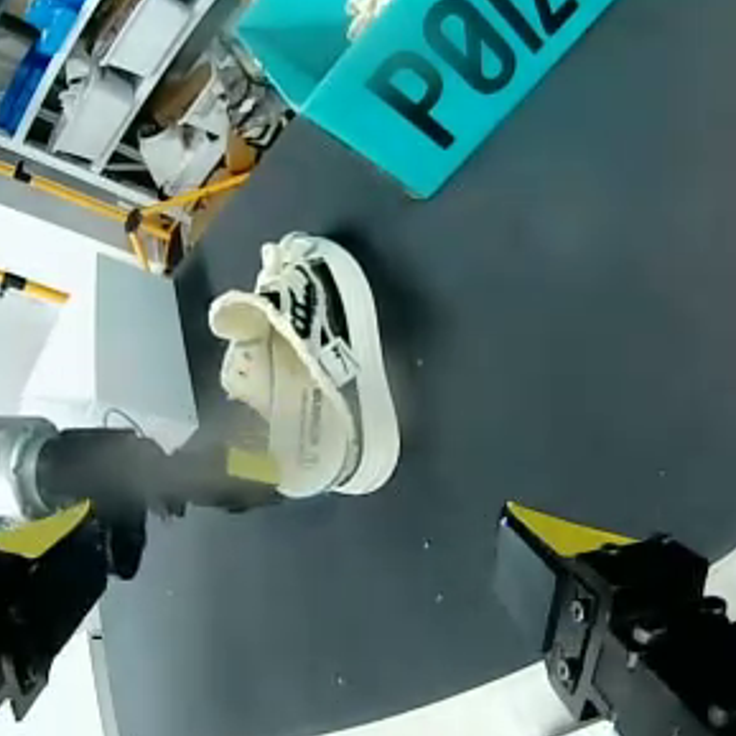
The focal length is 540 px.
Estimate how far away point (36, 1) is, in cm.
178.1
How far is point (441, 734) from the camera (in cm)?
96.3
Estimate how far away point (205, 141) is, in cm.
268.8
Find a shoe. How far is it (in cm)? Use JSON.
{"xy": [332, 360], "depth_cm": 41.5}
